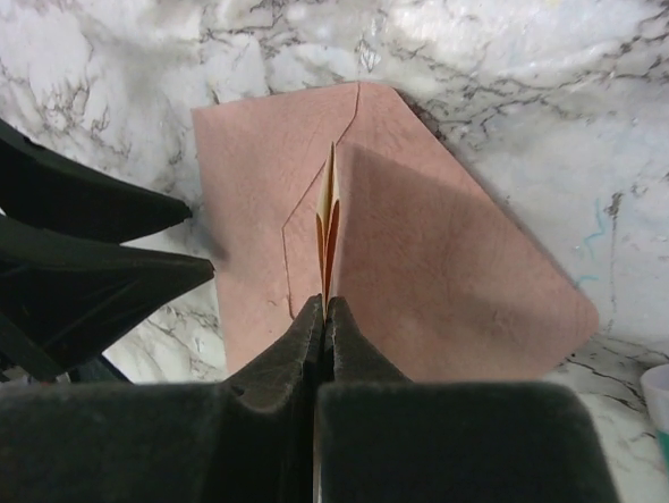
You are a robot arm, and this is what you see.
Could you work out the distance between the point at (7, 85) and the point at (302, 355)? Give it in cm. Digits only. 42.1
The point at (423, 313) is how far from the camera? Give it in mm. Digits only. 175
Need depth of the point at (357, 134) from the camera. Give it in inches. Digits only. 6.9
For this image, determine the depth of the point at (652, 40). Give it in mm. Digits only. 112
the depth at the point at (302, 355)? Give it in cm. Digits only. 9.4
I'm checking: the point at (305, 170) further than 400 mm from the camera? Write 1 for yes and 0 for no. 0
